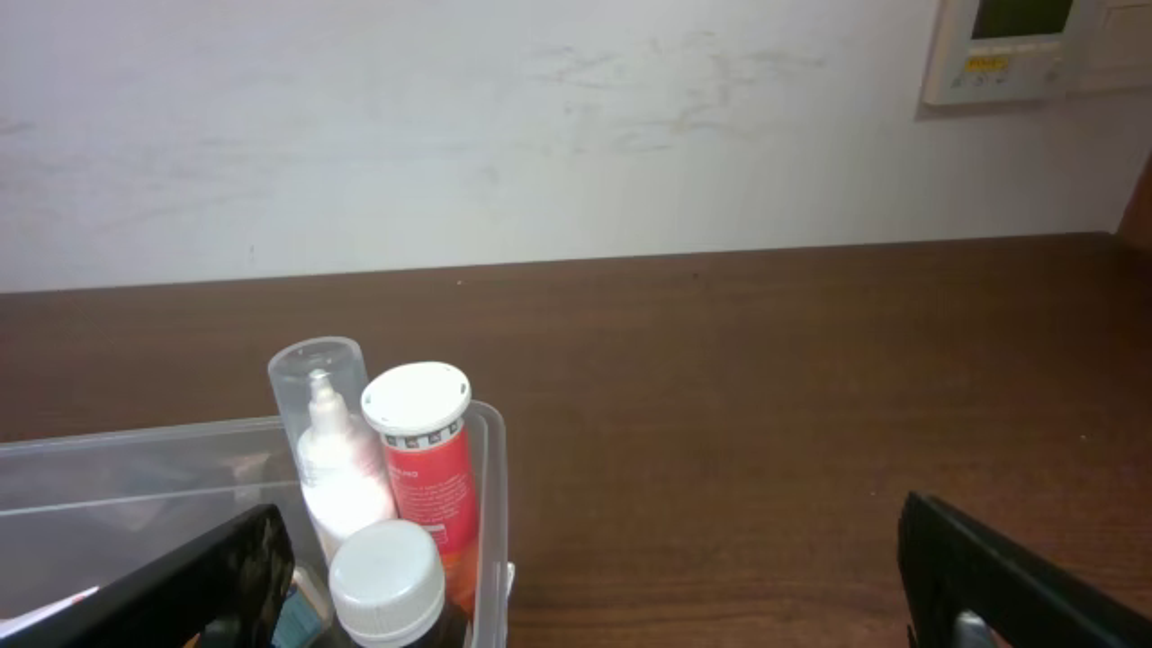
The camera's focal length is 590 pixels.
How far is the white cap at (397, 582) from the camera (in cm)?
15.4
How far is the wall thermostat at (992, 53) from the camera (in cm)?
54.4
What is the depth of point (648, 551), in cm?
29.8
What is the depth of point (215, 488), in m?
0.256
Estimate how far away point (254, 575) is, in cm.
7.8
